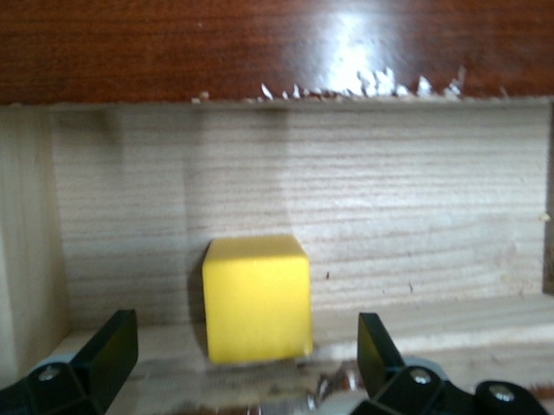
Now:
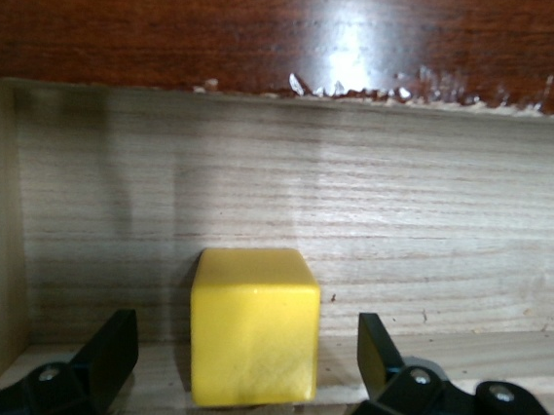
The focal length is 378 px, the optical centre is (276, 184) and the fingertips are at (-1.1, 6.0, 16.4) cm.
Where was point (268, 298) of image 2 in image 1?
[266, 269]
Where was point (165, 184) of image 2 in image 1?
[176, 186]
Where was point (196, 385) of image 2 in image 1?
[211, 346]
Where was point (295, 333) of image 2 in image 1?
[291, 298]
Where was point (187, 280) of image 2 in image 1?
[199, 266]
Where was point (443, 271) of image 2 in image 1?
[423, 245]
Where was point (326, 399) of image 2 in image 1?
[324, 357]
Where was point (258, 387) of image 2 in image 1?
[263, 347]
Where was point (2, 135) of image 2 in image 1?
[42, 155]
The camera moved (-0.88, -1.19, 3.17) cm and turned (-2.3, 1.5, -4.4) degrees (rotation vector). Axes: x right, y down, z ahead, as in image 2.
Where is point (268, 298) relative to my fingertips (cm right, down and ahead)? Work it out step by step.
Match in image 1: (266, 269)
Lens distortion: small
Without the rotation = (266, 269) rotated by (2.3, -1.5, 4.4) degrees = (250, 252)
Disparity in y = 252 − 298 = -46 px
Pixels from centre = 252 − 184 = 68 px
Depth = (focal length × move down − pixels from centre × move ahead) / disparity = (378 × (-1.19) − 68 × 3.17) / (-46) = (-449.82 − 215.56) / (-46) = -665.38 / (-46) = 14.5 cm
Right of the camera = (x − centre x) × depth / focal length = (268 − 276) × 14.5 / 378 = -0.3 cm
Down from the camera = (y − centre y) × depth / focal length = (298 − 184) × 14.5 / 378 = 4.4 cm
Offset = (right, down, depth) − fingertips = (-0.3, 4.4, 14.5) − (-1.1, 6.0, 16.4) = (0.8, -1.6, -1.9) cm
Would closing now pinch that exact spot? maybe
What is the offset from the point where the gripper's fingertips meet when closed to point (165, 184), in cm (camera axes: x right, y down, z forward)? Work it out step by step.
Match in image 1: (176, 186)
Lens distortion: small
Without the rotation = (176, 186) rotated by (2.3, -1.5, 4.4) degrees = (166, 163)
Disparity in y = 163 − 184 = -21 px
Pixels from centre = 163 − 184 = -21 px
Depth = (focal length × move down − pixels from centre × move ahead) / disparity = (378 × (-1.19) − (-21) × 3.17) / (-21) = (-449.82 − (-66.57)) / (-21) = -383.25 / (-21) = 18.2 cm
Right of the camera = (x − centre x) × depth / focal length = (165 − 276) × 18.2 / 378 = -5.3 cm
Down from the camera = (y − centre y) × depth / focal length = (184 − 184) × 18.2 / 378 = 0.0 cm
Offset = (right, down, depth) − fingertips = (-5.3, 0.0, 18.2) − (-1.1, 6.0, 16.4) = (-4.2, -6.0, 1.8) cm
Would closing now pinch that exact spot? no
